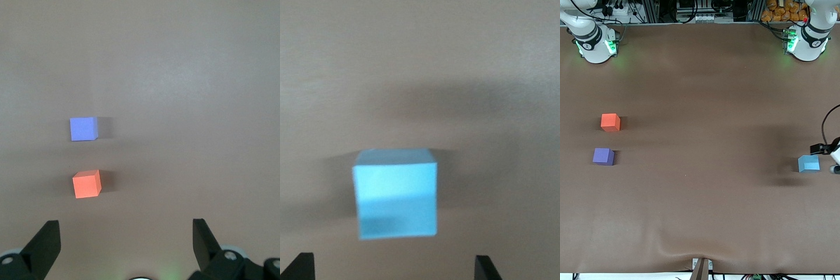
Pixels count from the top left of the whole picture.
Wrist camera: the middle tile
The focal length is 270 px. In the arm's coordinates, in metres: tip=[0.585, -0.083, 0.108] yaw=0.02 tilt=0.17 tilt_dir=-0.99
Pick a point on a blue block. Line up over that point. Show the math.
Blue block: pixel (396, 195)
Spot straight below the gripper: (392, 232)
Gap right in the image ~ 0.004 m
Gap up in the image ~ 0.030 m
Image right, in the arm's axes = (cos(yaw), sin(yaw)) = (cos(0.02), sin(0.02)) = (1.000, 0.020)
Image up, in the arm's axes = (-sin(yaw), cos(yaw)) = (-0.020, 1.000)
Move = gap right * image right + gap up * image up = 0.004 * (1.000, 0.020) + 0.030 * (-0.020, 1.000) = (0.003, 0.030) m
Target = tip + move = (0.585, -0.083) + (0.003, 0.030) = (0.588, -0.053) m
Length of the move = sqrt(0.003**2 + 0.030**2) = 0.030 m
Already lined up (within 0.02 m)? 0.030 >= 0.02, so no
